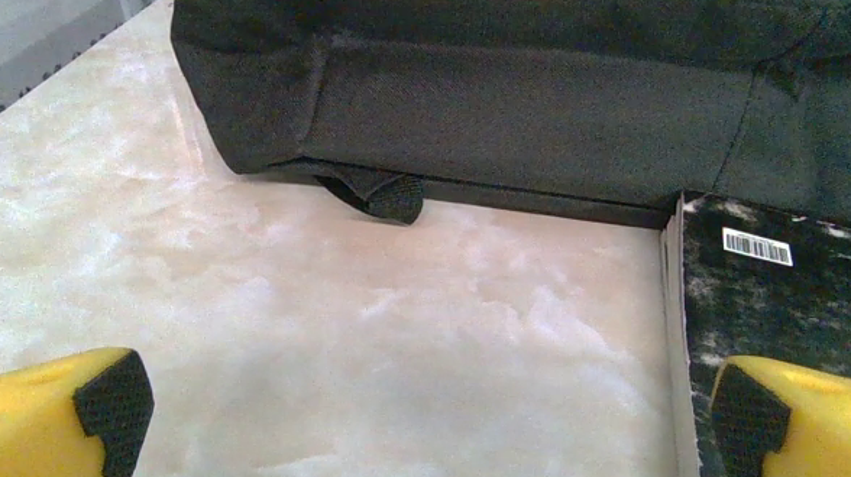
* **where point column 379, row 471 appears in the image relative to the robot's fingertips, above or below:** Below
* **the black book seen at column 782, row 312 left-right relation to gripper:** Right
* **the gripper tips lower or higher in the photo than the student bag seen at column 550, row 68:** Lower
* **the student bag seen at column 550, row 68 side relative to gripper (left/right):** Right
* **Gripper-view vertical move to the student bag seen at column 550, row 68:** Up
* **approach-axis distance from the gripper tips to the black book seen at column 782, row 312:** 9 centimetres
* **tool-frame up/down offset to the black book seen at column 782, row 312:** 6 centimetres down
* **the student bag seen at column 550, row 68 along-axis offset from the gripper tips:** 13 centimetres
